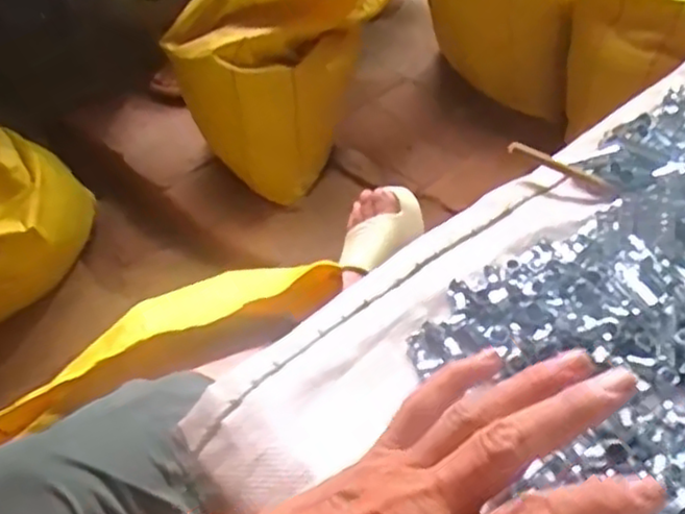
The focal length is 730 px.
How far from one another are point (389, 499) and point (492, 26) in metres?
1.119

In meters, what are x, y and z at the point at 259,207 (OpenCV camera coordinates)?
(-0.134, -0.079, 1.174)

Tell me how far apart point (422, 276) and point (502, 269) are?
1.77 inches

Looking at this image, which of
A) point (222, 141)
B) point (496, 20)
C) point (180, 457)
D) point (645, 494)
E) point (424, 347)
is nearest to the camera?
point (645, 494)

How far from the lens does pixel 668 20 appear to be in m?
1.121

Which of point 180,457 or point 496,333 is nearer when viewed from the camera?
point 496,333

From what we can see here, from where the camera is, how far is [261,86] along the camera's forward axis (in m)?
1.054

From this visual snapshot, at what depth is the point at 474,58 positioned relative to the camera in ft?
4.320

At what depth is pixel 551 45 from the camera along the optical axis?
1247 mm

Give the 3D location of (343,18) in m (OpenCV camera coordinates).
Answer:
(0.002, -0.364, 1.099)

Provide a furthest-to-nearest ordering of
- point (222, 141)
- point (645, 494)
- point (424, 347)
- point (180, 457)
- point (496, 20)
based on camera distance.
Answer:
point (496, 20) > point (222, 141) > point (180, 457) > point (424, 347) > point (645, 494)

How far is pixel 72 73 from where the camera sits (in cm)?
146.6

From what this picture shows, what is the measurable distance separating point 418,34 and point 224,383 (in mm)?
1384

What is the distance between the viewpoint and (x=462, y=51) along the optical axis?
1323mm

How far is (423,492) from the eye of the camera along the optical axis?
27.1 centimetres

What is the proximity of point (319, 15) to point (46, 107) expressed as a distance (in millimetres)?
722

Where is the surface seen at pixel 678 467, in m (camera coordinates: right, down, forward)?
(0.149, 0.093, 0.326)

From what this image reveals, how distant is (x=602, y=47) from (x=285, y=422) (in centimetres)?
104.6

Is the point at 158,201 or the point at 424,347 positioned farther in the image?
the point at 158,201

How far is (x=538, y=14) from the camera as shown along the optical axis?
3.992 feet

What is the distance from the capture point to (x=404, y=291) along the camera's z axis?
41.4 cm

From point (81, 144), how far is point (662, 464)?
3.808 feet

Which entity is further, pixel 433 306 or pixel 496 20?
pixel 496 20
